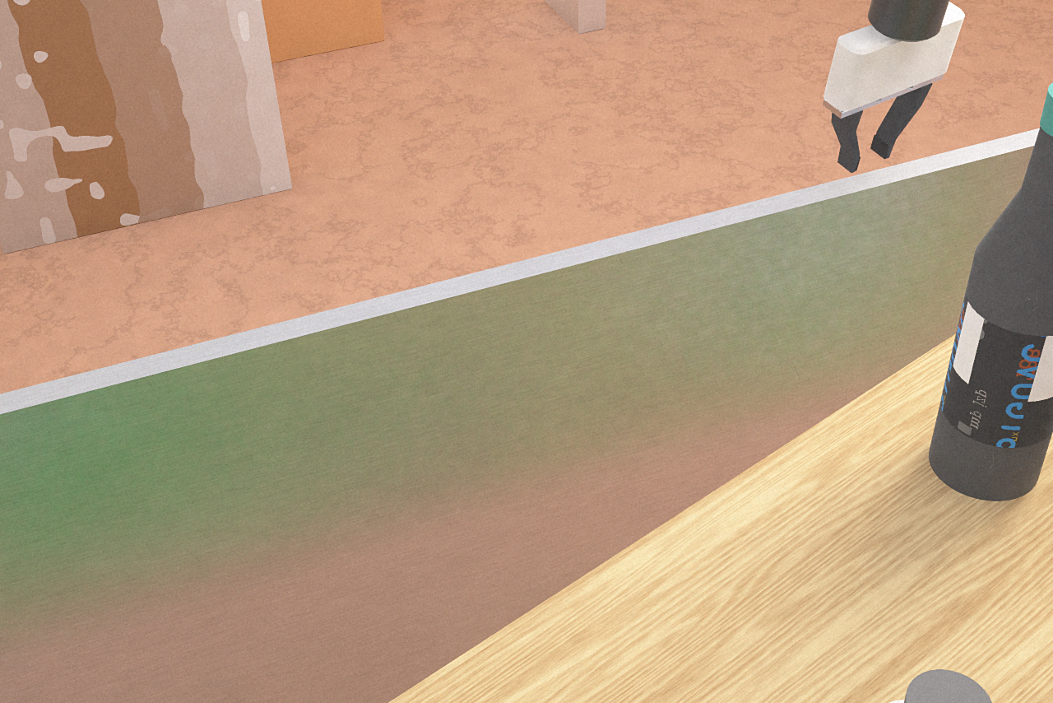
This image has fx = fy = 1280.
**Question:** Is it more than 2000 millimeters from the camera to the point at <623, 540>?
**Answer:** No

**Question:** Is it more than 460 millimeters from the camera to the point at <833, 616>?
**Answer:** Yes

**Question:** Is it more than 500 millimeters from the camera to the point at <941, 491>?
**Answer:** Yes

**Question:** Is it more than 2000 millimeters from the camera to the point at <218, 337>?
**Answer:** Yes

